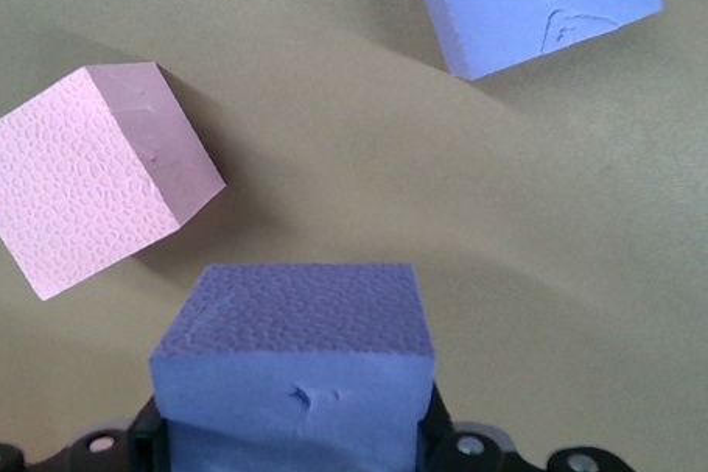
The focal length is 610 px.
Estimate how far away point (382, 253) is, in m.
0.262
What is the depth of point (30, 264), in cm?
20.7
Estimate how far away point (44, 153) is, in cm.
19.8
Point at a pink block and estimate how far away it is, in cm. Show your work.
Pixel: (97, 169)
Edges: (40, 93), (139, 250)
Span in pixels = √((139 − 40)² + (250 − 93)²) = 186 px
Actual span ≈ 6.0 cm
Distance from the camera = focal length × actual span ÷ span in pixels = 610 × 6.0 ÷ 186 = 19.7 cm
